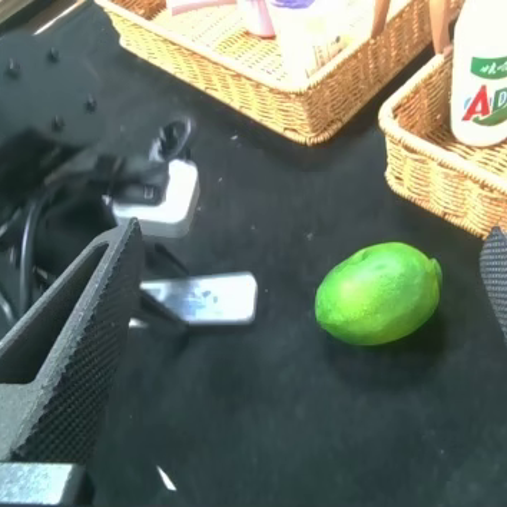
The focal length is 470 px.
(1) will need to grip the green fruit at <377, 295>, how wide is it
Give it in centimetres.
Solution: roughly 7.7 centimetres
